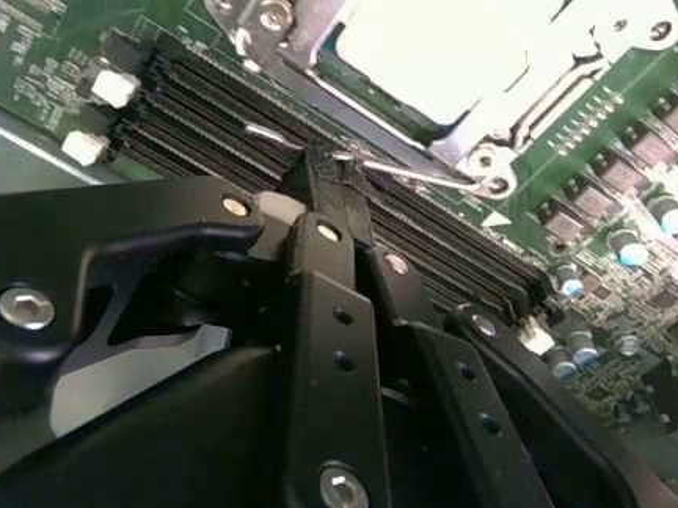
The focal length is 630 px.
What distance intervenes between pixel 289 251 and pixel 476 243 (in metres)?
0.10

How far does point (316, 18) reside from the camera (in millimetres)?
149

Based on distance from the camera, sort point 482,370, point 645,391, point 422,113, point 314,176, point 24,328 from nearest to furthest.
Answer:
1. point 24,328
2. point 482,370
3. point 314,176
4. point 422,113
5. point 645,391

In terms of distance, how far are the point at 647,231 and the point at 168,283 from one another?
0.15 metres

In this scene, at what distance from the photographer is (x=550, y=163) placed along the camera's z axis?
0.18m

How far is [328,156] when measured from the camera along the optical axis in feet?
0.51

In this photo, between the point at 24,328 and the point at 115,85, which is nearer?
the point at 24,328

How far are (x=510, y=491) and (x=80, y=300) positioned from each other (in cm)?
5.6

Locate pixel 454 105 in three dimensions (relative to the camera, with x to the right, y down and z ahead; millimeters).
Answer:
(30, -39, 163)

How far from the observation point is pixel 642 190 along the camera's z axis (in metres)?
0.19

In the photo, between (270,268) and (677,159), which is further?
(677,159)

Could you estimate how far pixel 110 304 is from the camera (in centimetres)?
9.1

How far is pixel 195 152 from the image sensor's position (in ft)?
0.57

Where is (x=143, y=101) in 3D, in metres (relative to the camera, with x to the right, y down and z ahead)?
(-0.050, -0.039, 0.155)

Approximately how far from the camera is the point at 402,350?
0.10 m

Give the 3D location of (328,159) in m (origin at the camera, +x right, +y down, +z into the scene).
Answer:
(-0.003, -0.024, 0.155)

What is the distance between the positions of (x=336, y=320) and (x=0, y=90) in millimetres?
133

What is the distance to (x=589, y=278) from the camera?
0.21 m

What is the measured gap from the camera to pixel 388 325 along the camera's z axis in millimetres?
108

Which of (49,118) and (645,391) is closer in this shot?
(49,118)

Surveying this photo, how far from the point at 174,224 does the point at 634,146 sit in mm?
131

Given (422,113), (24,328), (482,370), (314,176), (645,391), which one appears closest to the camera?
(24,328)

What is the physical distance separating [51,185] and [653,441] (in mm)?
222
